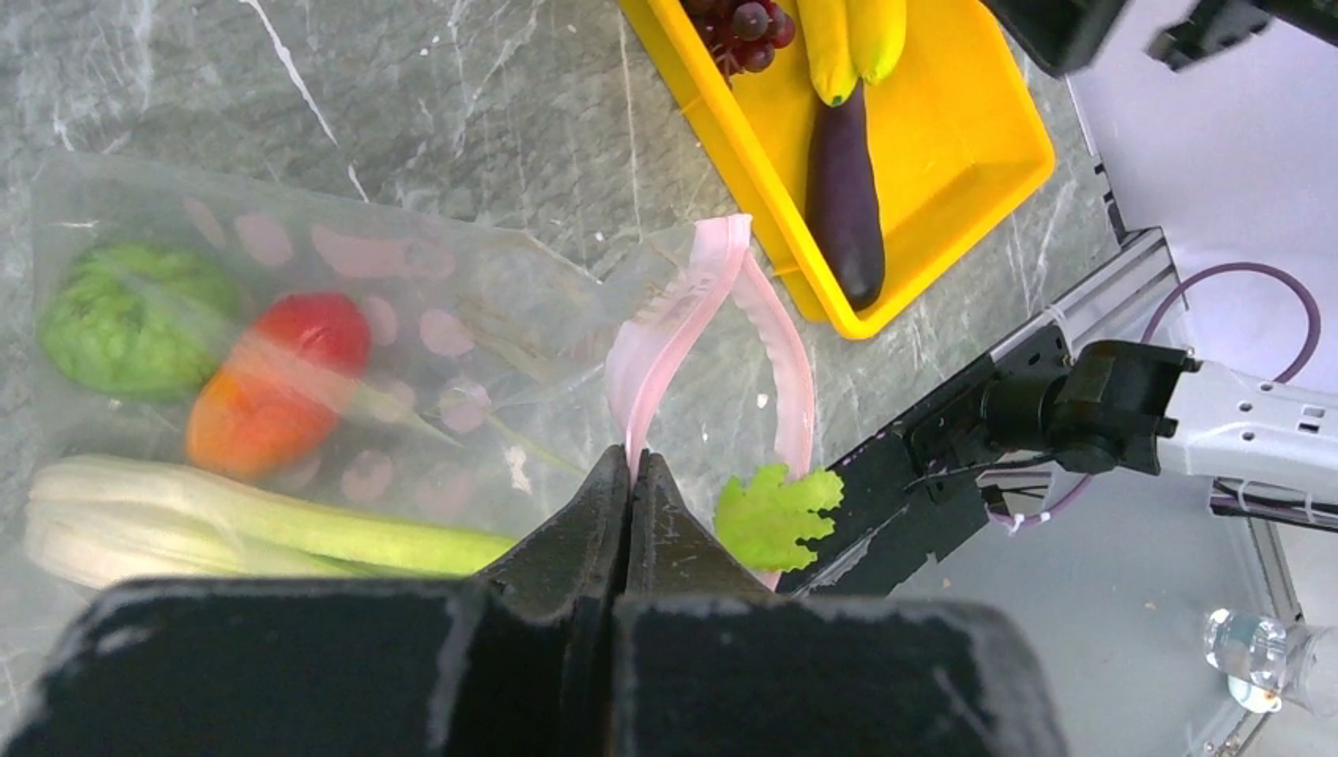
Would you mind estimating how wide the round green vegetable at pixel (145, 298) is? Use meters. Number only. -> 0.072
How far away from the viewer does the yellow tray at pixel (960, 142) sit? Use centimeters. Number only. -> 55.9
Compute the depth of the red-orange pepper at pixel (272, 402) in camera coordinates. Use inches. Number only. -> 12.3
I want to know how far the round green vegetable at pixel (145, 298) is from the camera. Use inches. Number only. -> 11.9
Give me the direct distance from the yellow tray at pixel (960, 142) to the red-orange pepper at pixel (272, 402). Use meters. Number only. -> 0.533
